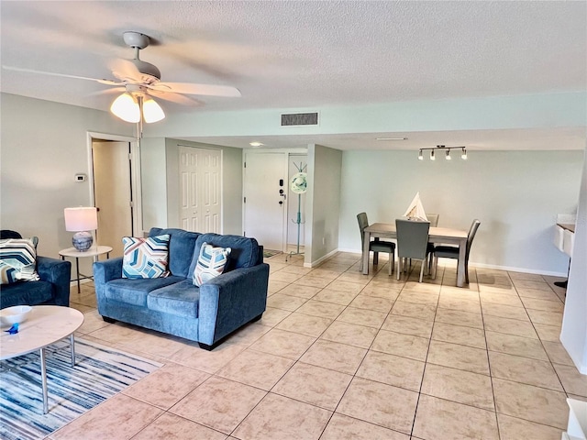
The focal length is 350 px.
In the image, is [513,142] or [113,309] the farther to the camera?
[513,142]

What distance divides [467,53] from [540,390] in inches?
92.6

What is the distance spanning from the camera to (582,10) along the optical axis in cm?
169

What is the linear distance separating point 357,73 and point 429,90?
2.71 feet

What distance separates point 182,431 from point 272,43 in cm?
236

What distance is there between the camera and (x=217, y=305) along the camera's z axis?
9.25 ft

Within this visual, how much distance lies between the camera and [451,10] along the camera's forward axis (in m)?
1.73

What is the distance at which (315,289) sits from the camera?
4.62 metres

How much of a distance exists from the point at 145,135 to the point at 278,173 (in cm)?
242

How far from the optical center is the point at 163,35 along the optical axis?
2135mm

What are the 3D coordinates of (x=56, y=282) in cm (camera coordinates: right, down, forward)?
(-220, 58, 329)

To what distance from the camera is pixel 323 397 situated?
2340mm

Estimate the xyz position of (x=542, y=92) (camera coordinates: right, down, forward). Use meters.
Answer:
(2.20, -1.13, 3.13)

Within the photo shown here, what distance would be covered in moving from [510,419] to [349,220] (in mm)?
4851

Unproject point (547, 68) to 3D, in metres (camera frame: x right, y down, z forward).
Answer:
(1.80, -1.07, 2.50)

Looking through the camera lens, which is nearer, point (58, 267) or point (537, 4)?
point (537, 4)

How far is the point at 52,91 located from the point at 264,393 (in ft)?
11.7

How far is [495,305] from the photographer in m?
4.17

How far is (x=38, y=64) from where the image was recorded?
2.72 m

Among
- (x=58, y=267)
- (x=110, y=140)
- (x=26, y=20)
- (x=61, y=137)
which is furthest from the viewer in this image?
(x=110, y=140)

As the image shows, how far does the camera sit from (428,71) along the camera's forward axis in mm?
2654

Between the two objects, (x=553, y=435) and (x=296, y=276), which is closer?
(x=553, y=435)

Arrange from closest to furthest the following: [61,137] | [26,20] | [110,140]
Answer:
[26,20] < [61,137] < [110,140]
